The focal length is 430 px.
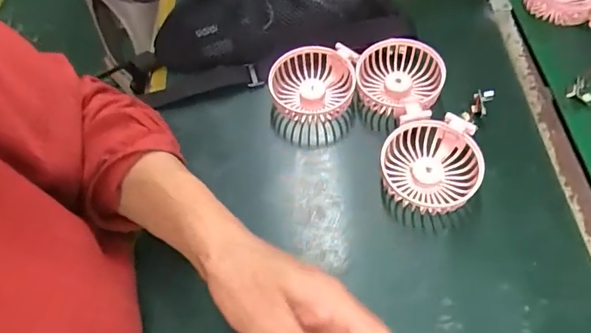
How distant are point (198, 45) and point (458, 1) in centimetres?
31.8

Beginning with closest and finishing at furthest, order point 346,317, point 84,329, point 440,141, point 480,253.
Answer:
point 346,317
point 84,329
point 480,253
point 440,141

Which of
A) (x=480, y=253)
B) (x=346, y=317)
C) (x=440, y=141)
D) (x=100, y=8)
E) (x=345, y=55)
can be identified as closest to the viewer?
(x=346, y=317)

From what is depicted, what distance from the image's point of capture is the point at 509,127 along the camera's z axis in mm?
427

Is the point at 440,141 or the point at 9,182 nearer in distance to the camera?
the point at 9,182

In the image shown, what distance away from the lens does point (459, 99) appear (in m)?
0.472

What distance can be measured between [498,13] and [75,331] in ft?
1.778

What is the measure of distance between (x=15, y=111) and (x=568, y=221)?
0.427 metres

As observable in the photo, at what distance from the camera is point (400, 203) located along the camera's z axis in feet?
1.331

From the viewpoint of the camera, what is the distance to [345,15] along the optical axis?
1.558 ft

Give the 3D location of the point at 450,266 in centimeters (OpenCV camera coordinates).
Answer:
(13.6, 8.8, 38.1)

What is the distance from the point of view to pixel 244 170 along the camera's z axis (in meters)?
0.434

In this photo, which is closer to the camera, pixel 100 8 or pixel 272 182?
pixel 272 182

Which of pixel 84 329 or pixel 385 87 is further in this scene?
pixel 385 87

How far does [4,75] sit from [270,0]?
29.1 centimetres

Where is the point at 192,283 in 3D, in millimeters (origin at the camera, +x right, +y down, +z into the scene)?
(-90, 102, 377)

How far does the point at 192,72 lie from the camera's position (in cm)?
51.2

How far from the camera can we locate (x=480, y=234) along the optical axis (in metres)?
0.390

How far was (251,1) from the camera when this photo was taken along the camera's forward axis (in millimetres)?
488

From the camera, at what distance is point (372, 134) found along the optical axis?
46.1cm

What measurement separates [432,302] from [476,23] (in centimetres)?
31.7

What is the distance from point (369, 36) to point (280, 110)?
0.425 ft

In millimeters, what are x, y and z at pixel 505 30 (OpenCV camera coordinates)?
(251, -162, 518)
